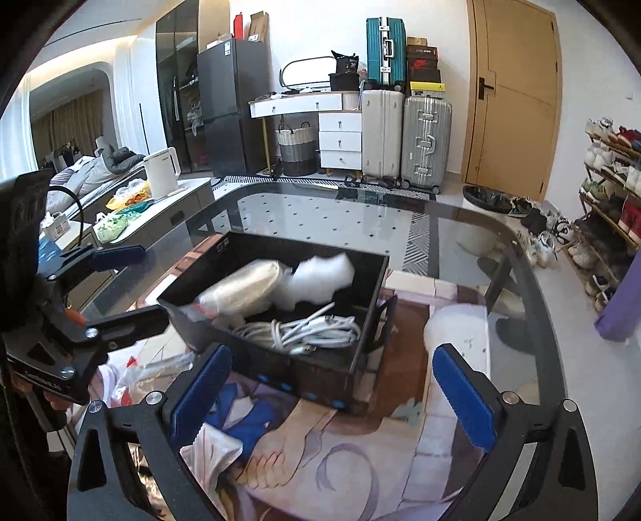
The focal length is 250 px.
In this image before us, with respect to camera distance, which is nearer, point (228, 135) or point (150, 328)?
point (150, 328)

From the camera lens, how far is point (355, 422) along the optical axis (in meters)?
0.170

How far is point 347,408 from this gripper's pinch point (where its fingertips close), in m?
0.075

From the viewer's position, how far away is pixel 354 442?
157 mm

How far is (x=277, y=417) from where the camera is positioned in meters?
0.173

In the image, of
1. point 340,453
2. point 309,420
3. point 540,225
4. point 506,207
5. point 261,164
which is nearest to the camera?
point 340,453

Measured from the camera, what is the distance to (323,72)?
161.0cm

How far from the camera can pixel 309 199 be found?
53.0cm

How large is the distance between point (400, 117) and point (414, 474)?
6.179 ft

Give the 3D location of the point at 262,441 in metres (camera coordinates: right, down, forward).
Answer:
(-0.055, 0.129, 0.156)

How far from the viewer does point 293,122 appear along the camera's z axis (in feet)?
6.731

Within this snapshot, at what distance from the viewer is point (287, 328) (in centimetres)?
20.1

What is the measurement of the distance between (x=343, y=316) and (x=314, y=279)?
5.0cm

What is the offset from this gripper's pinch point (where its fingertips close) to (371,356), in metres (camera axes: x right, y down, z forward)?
(0.034, 0.037, 0.089)

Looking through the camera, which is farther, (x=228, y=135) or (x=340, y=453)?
(x=228, y=135)

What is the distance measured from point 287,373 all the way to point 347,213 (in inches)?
14.83

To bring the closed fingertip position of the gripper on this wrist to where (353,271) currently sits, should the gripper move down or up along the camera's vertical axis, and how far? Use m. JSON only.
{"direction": "up", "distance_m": 0.042}

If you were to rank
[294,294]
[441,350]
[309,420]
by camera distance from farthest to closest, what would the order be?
1. [294,294]
2. [309,420]
3. [441,350]

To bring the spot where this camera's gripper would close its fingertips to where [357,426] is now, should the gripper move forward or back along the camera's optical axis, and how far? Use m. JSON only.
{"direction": "forward", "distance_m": 0.039}

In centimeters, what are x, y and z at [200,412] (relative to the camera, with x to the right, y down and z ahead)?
(-4.8, 4.9, 7.0)

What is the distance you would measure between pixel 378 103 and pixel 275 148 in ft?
3.875

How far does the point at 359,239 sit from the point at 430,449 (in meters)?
0.322

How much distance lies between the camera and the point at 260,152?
6.886 feet

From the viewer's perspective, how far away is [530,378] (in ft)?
0.587

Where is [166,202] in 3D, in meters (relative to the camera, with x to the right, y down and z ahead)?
(-0.728, -0.329, 0.860)

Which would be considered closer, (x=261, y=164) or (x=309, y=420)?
(x=309, y=420)

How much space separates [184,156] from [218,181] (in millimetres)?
798
